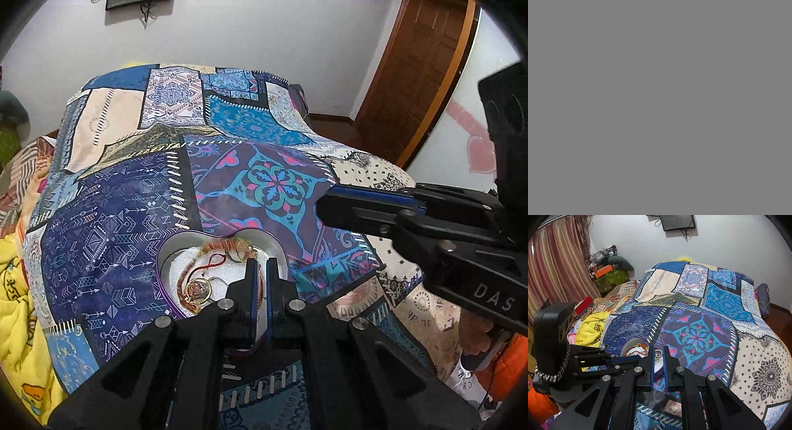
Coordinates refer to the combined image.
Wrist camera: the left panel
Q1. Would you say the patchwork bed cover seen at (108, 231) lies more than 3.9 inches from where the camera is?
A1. yes

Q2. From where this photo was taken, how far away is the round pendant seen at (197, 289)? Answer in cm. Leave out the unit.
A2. 13.2

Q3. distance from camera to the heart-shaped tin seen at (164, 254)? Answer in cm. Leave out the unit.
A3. 13.4

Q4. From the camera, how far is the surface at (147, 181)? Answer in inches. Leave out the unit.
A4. 7.3

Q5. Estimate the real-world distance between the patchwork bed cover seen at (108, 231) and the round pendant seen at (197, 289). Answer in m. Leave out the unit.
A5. 0.104

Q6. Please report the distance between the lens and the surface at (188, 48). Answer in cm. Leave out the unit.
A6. 88.3

